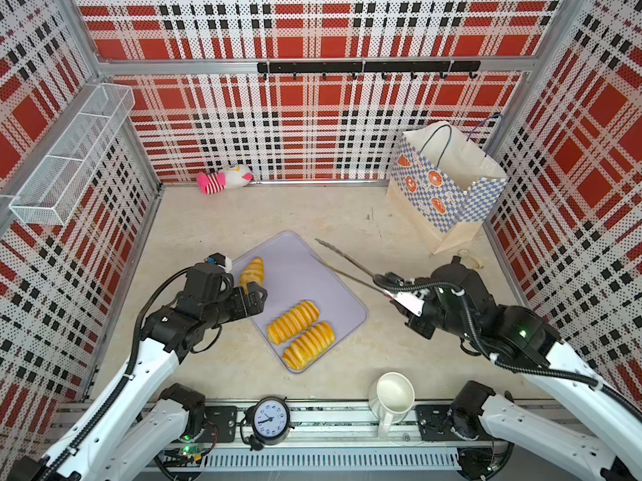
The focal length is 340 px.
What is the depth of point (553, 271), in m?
0.885
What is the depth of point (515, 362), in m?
0.470
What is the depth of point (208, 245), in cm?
105.9
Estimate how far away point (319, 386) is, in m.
0.806
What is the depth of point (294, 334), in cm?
85.8
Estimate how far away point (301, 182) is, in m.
1.286
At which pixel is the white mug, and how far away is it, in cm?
(391, 395), 78.6 cm
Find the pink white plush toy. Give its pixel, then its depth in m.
(209, 183), 1.151 m
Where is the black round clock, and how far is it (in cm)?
(267, 422), 72.8 cm
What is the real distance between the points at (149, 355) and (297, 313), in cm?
43.7
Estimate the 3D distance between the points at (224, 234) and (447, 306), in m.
0.747
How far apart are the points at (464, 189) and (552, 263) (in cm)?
33.0
